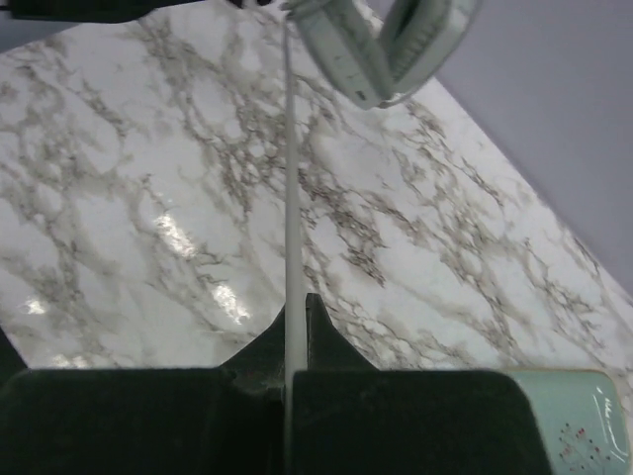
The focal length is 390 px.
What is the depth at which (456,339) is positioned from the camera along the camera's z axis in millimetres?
528

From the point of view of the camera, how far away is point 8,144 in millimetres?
468

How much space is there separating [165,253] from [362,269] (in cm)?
25.3

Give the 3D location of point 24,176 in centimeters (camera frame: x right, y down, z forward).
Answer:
(-35.4, -7.6, 46.1)

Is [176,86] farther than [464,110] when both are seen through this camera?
No

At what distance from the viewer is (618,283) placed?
62.6 cm

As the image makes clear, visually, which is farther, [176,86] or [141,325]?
[176,86]

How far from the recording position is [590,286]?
610 millimetres

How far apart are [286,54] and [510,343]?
546mm

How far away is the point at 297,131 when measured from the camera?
22.37 inches

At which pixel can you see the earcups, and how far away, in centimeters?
(385,44), 37.9 centimeters

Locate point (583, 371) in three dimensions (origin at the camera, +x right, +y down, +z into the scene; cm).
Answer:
(36.5, 18.2, 53.1)

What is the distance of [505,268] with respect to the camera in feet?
1.908

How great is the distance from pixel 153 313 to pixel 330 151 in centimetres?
32.3

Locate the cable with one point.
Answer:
(291,178)

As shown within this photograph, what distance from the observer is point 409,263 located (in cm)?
54.6

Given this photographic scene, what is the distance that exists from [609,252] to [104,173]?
2.462 ft

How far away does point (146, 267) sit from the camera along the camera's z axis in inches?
18.22

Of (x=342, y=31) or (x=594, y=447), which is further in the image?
(x=594, y=447)
